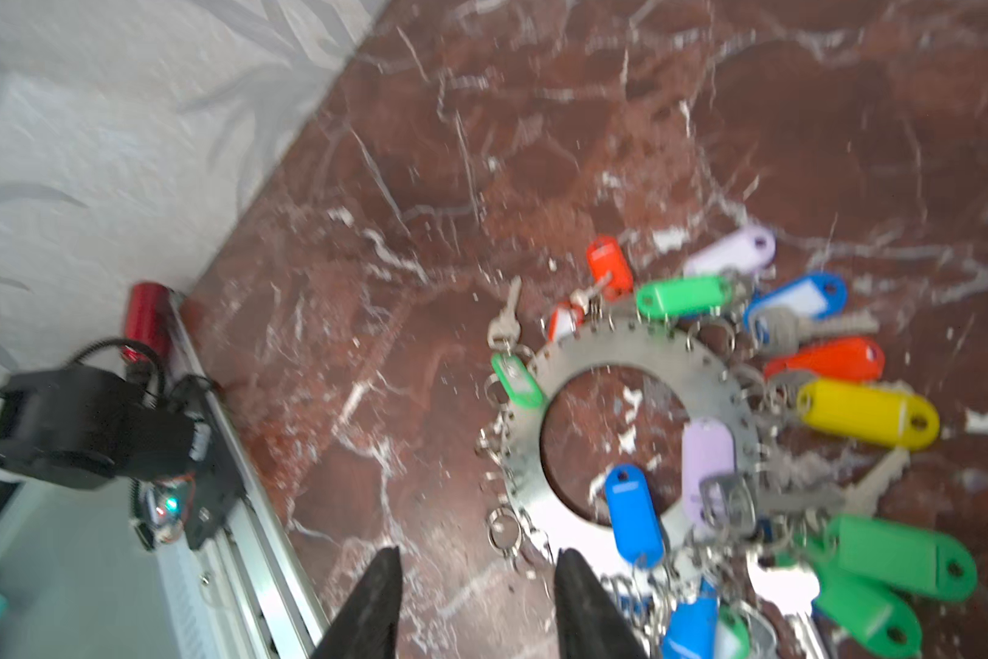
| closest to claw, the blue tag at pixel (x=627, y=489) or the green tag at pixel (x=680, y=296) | the blue tag |
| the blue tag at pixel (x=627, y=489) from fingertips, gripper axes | right by 0.085 m; down by 0.082 m; forward by 0.099 m |
